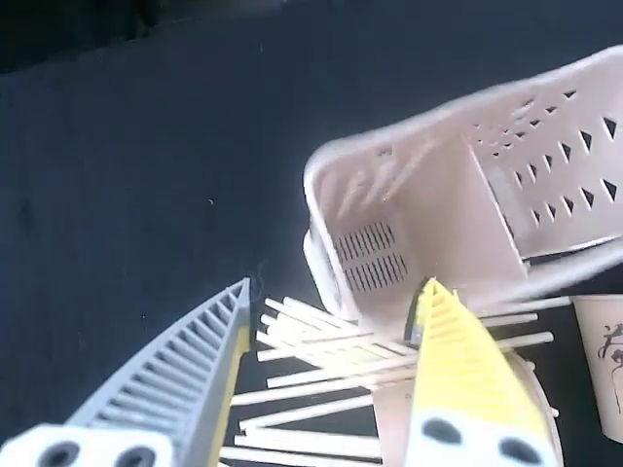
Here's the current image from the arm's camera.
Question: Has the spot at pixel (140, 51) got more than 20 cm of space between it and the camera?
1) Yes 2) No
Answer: 1

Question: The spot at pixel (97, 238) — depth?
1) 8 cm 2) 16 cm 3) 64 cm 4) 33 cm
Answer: 4

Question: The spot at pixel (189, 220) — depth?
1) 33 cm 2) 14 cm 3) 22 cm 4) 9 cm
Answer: 1

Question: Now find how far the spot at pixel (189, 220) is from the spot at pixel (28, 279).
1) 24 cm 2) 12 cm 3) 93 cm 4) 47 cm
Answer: 2

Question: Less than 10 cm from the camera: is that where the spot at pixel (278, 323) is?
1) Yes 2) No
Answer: 2

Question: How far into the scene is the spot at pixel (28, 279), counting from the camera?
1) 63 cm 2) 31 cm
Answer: 2

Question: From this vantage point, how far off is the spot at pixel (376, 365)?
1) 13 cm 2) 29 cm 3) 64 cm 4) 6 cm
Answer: 2

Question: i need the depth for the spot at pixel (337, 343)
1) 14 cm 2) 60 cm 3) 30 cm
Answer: 3

